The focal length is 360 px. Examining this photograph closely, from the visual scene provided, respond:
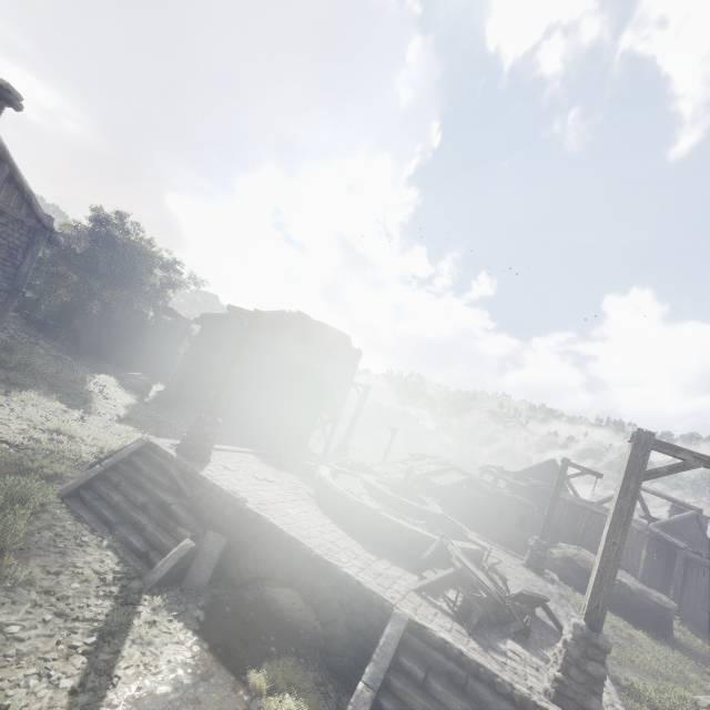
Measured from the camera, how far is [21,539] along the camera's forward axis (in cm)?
623

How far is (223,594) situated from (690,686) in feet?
58.2

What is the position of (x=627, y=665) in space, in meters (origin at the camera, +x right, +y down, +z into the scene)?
(9.97, 11.35, 13.00)

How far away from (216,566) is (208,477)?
2020mm

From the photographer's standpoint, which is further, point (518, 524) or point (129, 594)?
point (518, 524)

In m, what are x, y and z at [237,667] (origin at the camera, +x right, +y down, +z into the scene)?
(-1.92, 5.13, 5.83)

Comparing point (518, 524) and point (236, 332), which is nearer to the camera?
point (236, 332)

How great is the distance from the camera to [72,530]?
24.4ft

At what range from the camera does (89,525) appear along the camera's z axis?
25.8 feet

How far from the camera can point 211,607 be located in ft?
22.8

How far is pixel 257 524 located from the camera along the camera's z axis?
26.2 feet

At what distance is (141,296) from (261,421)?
525 inches

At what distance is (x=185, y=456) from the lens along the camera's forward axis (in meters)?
10.2

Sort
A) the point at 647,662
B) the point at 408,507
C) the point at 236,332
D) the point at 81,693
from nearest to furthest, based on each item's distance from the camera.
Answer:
the point at 81,693
the point at 408,507
the point at 647,662
the point at 236,332

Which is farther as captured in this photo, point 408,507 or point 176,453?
point 408,507

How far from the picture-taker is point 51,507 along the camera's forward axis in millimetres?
7945

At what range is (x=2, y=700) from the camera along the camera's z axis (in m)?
4.05

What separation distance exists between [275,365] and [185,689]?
22.0m

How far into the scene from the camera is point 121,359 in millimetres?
35344

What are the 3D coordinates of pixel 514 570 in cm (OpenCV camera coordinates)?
(591, 802, 1319)

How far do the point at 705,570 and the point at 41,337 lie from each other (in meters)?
55.1

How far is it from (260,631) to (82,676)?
301 centimetres

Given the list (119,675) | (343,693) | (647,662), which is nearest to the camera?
(119,675)
